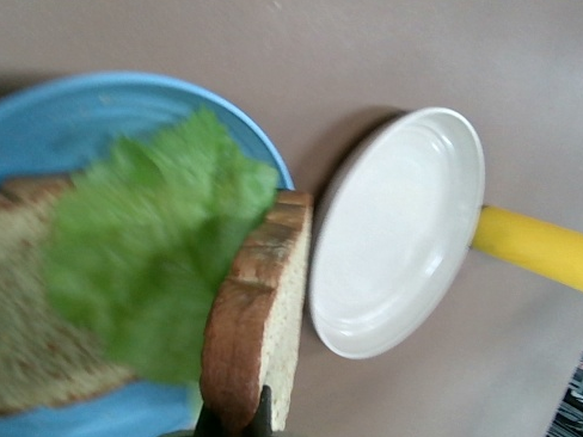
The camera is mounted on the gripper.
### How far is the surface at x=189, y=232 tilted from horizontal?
50 deg

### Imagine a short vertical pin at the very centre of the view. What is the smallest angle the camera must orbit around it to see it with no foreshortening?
43 deg

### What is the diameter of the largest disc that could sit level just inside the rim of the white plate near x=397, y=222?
18.5 cm

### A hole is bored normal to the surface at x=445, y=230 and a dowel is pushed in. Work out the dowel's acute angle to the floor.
52 deg

